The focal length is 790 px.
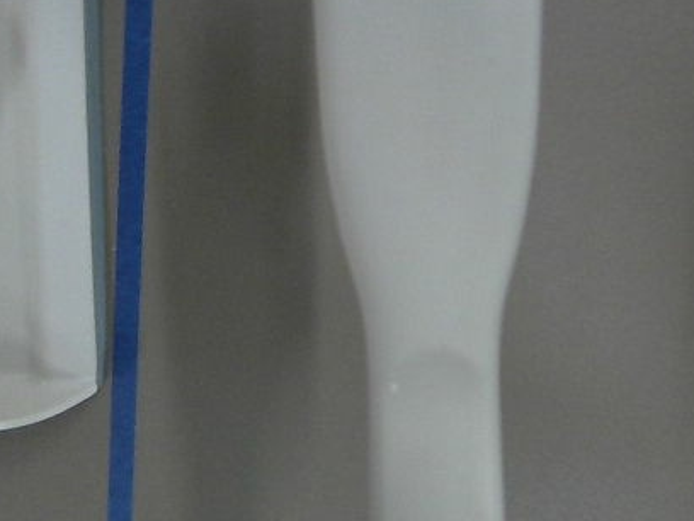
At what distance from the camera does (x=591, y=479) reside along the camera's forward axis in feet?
1.052

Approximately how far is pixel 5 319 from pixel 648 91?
261mm

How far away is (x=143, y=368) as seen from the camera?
314 millimetres

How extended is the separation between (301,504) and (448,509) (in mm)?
209

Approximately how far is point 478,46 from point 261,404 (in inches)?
8.67

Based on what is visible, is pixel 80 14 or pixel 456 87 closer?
pixel 456 87

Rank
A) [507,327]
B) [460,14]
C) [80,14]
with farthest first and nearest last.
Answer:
[507,327] → [80,14] → [460,14]

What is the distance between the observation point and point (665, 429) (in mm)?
316

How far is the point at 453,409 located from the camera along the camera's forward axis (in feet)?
0.420

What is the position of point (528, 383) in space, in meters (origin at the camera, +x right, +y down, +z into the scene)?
(0.072, 0.049, 0.313)

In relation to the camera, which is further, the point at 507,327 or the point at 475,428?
the point at 507,327

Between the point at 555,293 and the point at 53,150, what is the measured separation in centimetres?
19.9

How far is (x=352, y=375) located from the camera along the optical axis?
31.3cm

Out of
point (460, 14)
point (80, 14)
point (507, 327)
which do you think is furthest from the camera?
point (507, 327)

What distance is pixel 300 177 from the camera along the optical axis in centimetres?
29.8

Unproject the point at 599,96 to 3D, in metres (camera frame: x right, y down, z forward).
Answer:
(0.094, -0.061, 0.290)

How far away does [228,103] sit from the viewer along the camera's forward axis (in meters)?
0.293

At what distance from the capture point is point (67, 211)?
0.301 meters

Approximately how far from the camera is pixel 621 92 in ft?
0.951

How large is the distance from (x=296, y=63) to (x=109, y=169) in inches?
3.19

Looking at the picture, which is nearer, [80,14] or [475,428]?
[475,428]

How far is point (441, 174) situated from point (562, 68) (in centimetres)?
18.5

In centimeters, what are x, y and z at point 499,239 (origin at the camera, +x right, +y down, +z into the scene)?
(2.5, -0.4, 12.9)
